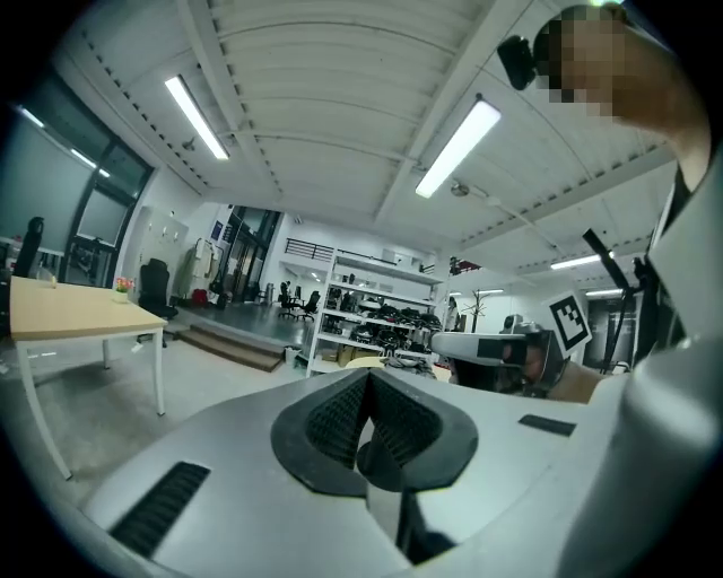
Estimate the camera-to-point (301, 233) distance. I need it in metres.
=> 5.70
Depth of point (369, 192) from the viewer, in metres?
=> 2.43
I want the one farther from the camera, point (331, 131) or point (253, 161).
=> point (253, 161)
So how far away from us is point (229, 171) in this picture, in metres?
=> 2.13
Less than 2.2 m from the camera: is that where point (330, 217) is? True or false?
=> false
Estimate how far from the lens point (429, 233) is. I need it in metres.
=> 3.25
